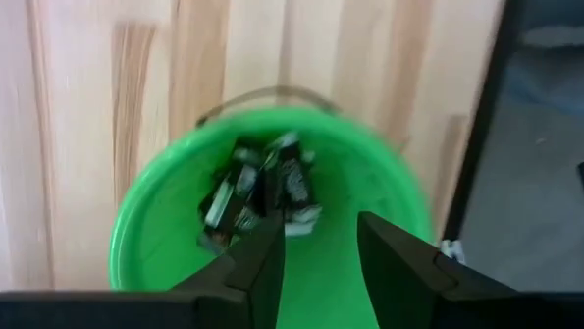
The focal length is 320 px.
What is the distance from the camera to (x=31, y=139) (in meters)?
0.26

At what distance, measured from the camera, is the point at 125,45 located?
247 millimetres

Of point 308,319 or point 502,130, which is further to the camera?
point 502,130

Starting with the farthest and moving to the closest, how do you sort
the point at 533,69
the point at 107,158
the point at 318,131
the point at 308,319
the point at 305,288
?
the point at 533,69
the point at 107,158
the point at 305,288
the point at 308,319
the point at 318,131

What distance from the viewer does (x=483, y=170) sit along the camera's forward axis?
1.038 feet

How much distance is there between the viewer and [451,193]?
0.32 meters

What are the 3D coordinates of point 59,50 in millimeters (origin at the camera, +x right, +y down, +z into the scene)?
(-177, -87, 242)

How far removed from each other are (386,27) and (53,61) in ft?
0.87

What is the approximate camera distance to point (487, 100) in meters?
0.30

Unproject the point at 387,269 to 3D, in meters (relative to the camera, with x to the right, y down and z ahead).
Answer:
(0.024, 0.027, 0.080)

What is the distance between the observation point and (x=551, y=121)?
1.022 feet

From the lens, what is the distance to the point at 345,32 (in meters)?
0.27

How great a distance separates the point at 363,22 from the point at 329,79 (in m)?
0.05

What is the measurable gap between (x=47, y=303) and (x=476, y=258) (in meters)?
0.39

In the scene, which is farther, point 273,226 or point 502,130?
point 502,130

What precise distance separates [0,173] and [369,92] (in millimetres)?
316

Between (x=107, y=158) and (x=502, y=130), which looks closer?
(x=107, y=158)

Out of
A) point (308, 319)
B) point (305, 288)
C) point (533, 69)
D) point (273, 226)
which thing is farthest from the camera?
point (533, 69)

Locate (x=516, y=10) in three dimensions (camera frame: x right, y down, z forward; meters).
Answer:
(0.198, -0.136, 0.278)

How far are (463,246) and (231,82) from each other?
11.43 inches

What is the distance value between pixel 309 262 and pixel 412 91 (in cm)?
17.5

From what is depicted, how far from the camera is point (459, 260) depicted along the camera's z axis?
1.080 ft

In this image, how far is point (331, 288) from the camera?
22.5 cm
